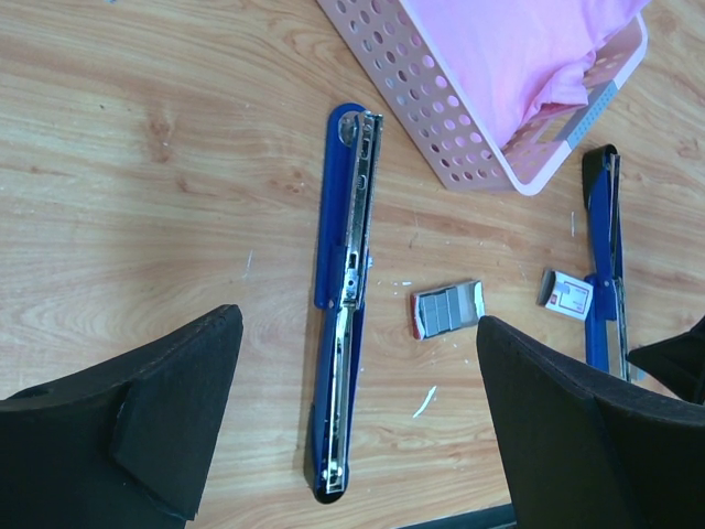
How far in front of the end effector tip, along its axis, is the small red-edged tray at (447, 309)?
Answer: 13.2 cm
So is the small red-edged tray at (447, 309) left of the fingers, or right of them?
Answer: right
